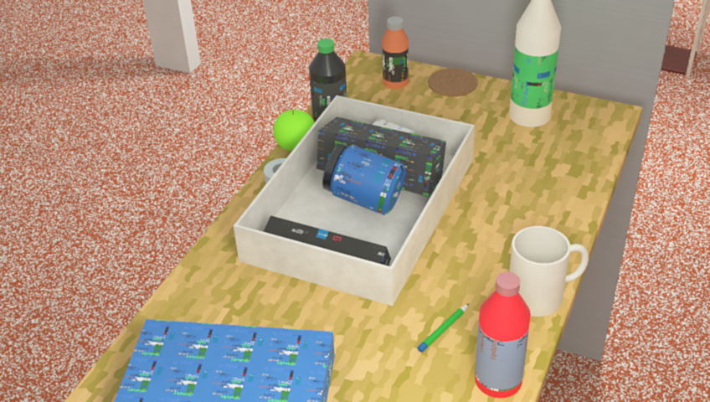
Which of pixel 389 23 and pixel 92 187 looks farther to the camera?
pixel 92 187

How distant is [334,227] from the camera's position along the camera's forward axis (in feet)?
5.025

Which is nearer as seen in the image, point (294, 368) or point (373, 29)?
point (294, 368)

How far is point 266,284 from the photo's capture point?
4.728 ft

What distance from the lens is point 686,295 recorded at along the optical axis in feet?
8.274

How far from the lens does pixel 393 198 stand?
4.873 feet

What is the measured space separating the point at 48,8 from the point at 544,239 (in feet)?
10.049

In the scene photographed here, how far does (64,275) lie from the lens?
266.5cm

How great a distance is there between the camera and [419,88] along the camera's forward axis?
184.1 cm

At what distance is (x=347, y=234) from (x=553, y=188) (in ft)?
1.198

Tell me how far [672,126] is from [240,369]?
2.264 m

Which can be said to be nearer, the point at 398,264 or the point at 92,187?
the point at 398,264

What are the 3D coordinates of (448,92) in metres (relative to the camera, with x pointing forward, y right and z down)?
(1.819, 0.180, -0.209)

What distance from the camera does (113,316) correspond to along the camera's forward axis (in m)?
2.536

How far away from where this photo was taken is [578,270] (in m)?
1.385

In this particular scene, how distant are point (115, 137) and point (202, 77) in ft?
1.432

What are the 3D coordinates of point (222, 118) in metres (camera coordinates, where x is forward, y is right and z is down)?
(3.232, -0.456, -0.283)
